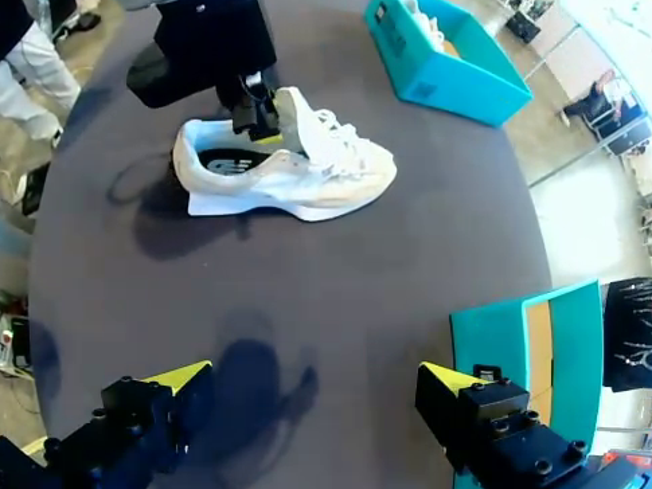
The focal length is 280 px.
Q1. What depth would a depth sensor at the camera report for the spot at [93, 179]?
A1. 312 mm

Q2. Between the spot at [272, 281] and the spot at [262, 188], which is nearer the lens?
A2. the spot at [262, 188]

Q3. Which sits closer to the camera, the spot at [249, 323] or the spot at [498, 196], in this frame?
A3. the spot at [249, 323]

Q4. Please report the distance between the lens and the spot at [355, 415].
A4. 318 mm

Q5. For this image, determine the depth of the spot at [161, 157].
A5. 349 mm

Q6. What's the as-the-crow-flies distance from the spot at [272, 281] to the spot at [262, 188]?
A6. 115 mm

